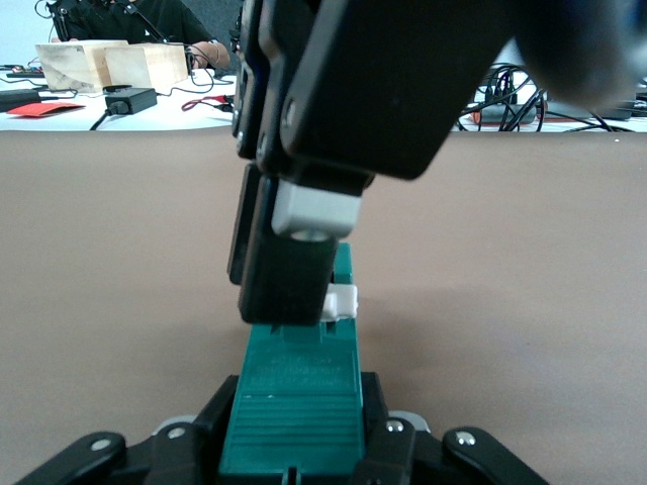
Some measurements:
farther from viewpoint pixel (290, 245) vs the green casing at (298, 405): green casing at (298, 405)
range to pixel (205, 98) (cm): 75.8
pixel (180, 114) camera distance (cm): 67.1
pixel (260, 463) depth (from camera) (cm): 11.0
